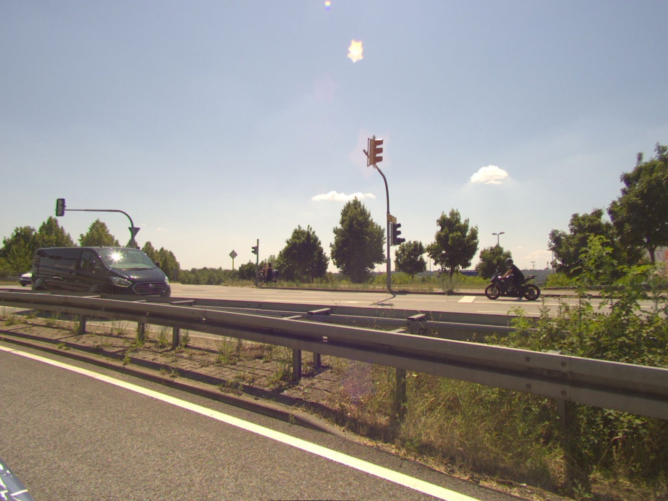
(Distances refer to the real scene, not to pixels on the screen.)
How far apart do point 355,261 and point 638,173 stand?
71.6 ft

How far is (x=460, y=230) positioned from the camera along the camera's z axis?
129ft

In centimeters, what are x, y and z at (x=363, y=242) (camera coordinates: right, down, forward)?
(268, -75, 3888)

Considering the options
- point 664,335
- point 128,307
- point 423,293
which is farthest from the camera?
point 423,293

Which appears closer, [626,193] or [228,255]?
[626,193]

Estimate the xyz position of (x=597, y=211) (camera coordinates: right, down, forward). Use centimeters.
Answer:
(1999, -291, 3255)

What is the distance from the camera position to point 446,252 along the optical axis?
39.6 meters

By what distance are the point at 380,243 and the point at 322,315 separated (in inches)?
1077

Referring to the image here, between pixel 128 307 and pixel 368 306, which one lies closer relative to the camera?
pixel 128 307

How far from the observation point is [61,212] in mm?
31899

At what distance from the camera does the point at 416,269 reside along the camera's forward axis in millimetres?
53917

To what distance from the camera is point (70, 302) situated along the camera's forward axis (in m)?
7.40

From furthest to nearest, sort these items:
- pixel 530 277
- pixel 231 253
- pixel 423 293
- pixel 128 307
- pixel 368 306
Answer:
pixel 231 253, pixel 423 293, pixel 530 277, pixel 368 306, pixel 128 307

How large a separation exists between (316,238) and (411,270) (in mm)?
13421

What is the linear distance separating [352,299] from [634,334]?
10.1m

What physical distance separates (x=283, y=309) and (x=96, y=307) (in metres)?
6.56

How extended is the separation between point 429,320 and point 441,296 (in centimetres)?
944

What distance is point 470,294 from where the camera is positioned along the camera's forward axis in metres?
19.5

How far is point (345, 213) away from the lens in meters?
40.7

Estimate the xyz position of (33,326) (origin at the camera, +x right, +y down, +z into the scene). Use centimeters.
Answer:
(-650, 159, 874)

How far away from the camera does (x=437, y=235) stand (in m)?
39.0

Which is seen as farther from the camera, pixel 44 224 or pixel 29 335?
pixel 44 224

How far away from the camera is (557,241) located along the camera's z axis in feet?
110
